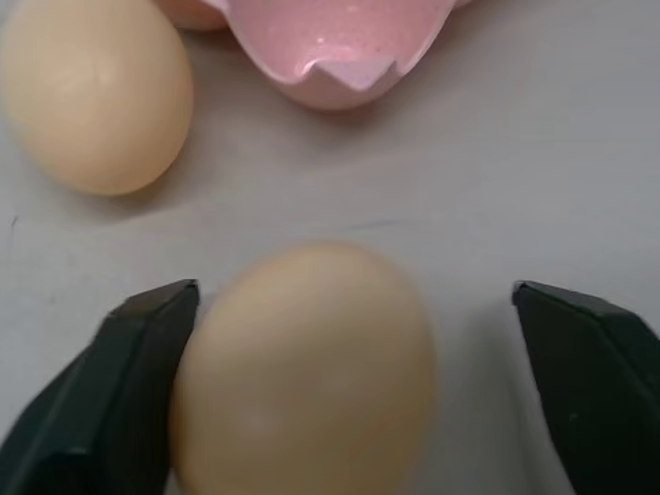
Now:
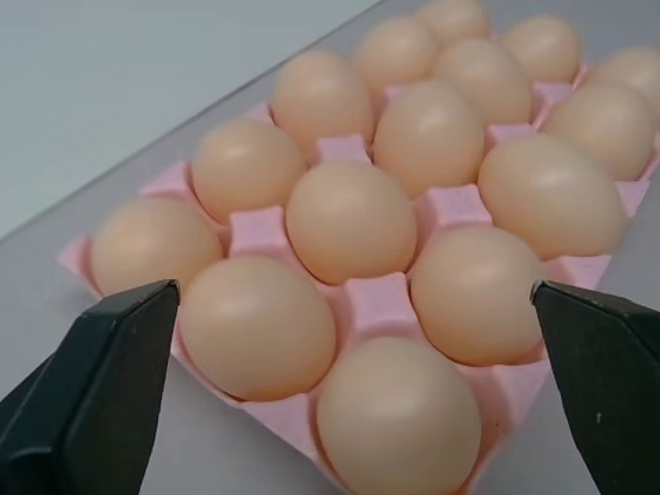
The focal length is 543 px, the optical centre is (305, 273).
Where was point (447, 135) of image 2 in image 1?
out of view
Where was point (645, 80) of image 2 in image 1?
out of view
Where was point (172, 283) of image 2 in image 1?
on the gripper
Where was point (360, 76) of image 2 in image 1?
out of view
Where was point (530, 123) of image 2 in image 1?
out of view
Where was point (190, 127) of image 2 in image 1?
out of view
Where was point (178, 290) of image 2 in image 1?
on the gripper
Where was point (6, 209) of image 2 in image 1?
out of view
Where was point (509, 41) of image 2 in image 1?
out of view
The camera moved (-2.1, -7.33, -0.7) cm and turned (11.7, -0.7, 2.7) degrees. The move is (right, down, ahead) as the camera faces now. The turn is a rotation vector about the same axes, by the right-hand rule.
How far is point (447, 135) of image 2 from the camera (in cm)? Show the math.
In image 1: out of view, so can't triangulate
Depth by eye ≈ 18.3 cm
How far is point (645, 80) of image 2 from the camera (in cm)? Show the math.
In image 1: out of view, so can't triangulate
Depth by eye ≈ 22.1 cm
